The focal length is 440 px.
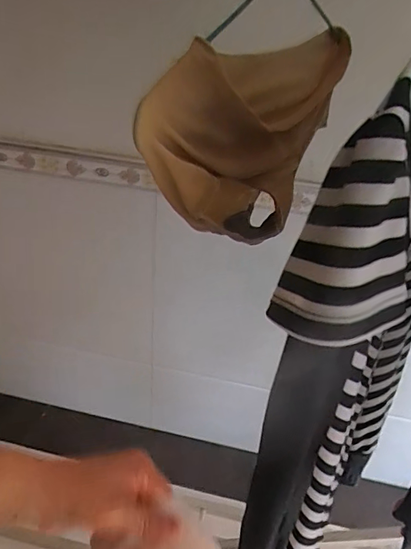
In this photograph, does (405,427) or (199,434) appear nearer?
(405,427)

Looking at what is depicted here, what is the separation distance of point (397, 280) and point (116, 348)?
147.3cm

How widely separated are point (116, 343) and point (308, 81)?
1372 millimetres

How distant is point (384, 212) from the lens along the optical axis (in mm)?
237

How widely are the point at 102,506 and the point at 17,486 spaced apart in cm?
6.4

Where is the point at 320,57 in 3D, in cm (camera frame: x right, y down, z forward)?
(12.0, -22.7, 46.5)

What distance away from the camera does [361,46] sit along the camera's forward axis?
542mm

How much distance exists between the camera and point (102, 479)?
343 millimetres

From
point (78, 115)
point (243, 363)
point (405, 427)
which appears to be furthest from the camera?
point (243, 363)

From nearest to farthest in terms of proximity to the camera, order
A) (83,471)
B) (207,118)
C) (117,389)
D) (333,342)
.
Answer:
(333,342)
(207,118)
(83,471)
(117,389)

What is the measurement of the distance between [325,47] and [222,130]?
0.221 meters

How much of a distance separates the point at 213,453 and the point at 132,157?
3.482ft

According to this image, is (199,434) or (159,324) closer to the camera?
(159,324)

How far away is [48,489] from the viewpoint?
331mm

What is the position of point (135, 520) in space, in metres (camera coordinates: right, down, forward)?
(-0.052, 0.183, 0.329)

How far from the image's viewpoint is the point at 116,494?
340 mm

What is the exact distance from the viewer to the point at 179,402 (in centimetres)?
170.6

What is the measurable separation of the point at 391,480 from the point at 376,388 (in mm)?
1078

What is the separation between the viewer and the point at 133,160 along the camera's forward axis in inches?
43.60

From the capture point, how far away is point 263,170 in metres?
0.399

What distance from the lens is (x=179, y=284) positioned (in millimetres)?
1482

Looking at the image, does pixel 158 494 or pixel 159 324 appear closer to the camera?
pixel 158 494

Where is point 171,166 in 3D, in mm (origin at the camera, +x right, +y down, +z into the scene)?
(-21, -69, 281)
